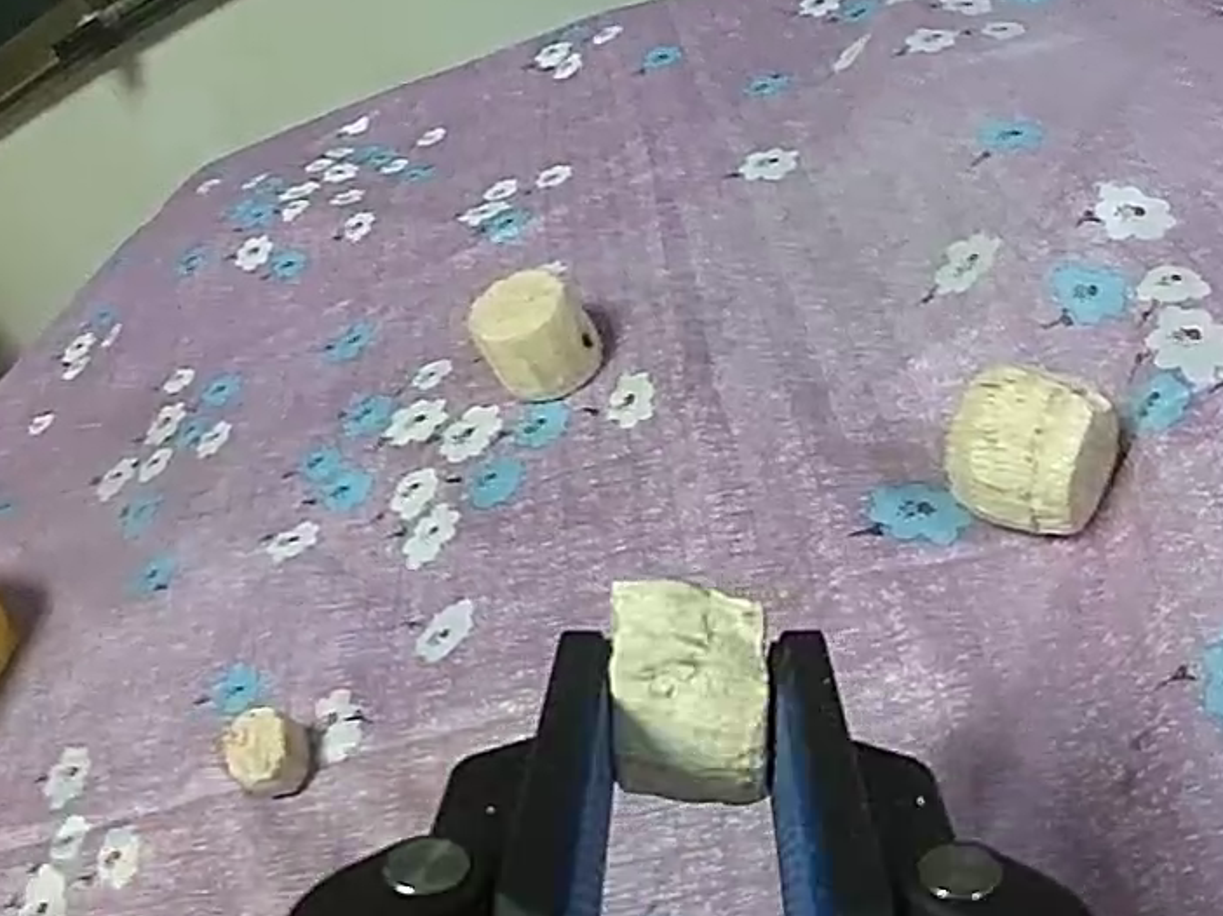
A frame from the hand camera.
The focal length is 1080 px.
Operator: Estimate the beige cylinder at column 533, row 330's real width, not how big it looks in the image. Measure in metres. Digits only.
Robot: 0.033
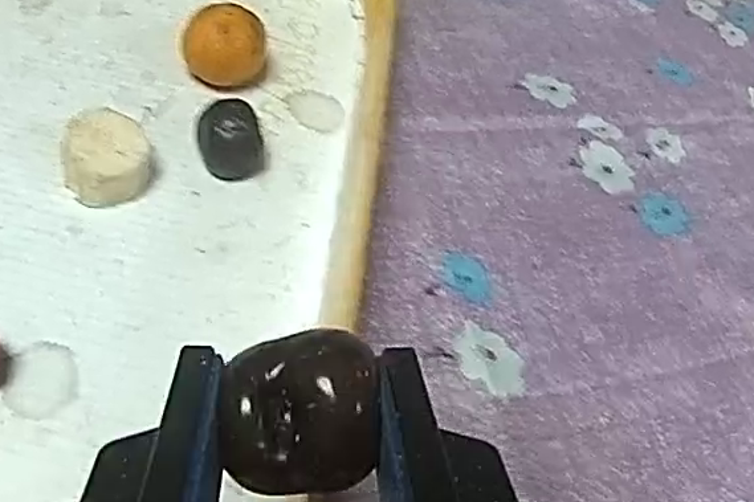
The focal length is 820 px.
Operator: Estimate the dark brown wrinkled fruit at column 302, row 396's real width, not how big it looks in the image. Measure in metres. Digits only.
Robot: 0.022
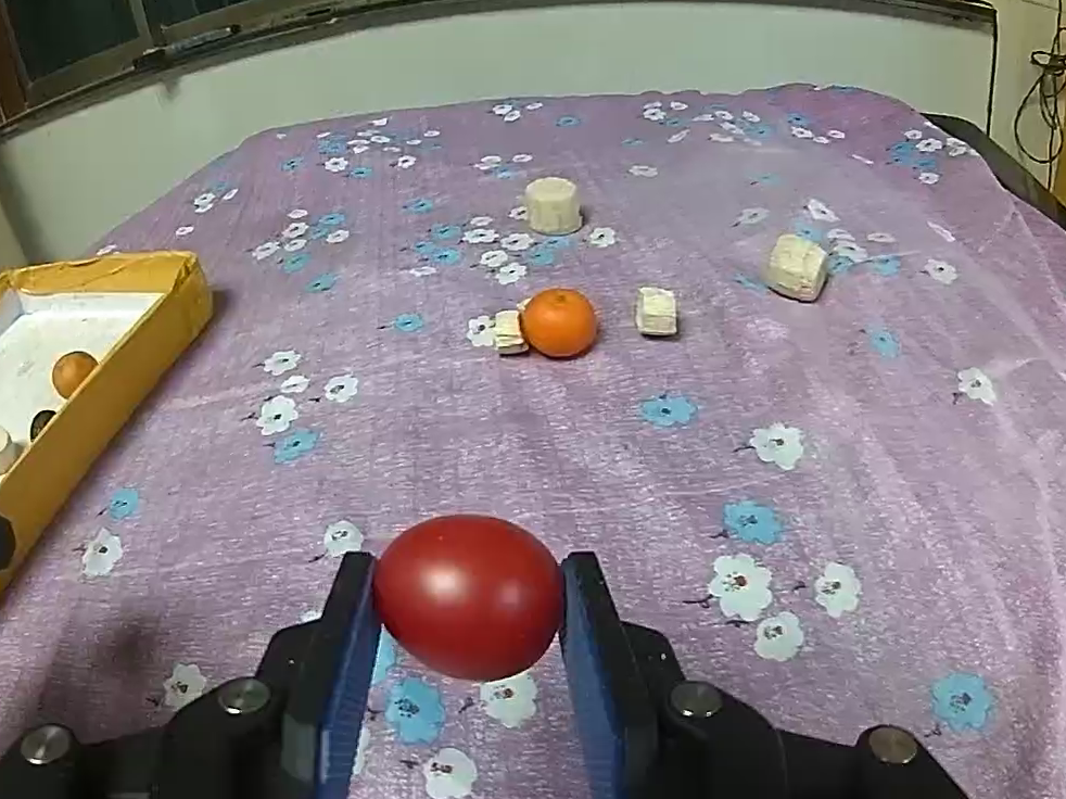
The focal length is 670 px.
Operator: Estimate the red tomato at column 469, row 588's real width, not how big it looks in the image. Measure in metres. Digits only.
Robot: 0.029
